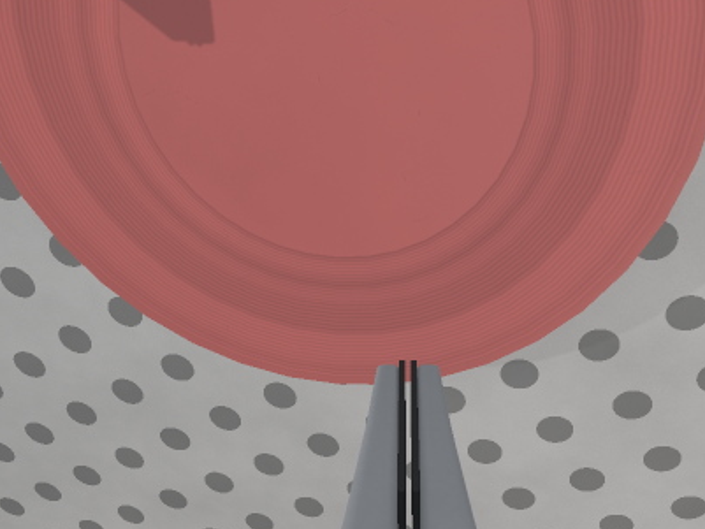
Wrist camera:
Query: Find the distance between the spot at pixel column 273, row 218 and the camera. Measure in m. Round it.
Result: 0.20m
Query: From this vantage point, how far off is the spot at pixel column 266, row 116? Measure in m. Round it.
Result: 0.19m
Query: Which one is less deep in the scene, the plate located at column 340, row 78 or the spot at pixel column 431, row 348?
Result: the plate located at column 340, row 78
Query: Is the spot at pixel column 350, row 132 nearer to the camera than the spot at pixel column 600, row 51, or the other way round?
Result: the spot at pixel column 600, row 51
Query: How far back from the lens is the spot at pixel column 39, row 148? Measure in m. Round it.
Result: 0.20m
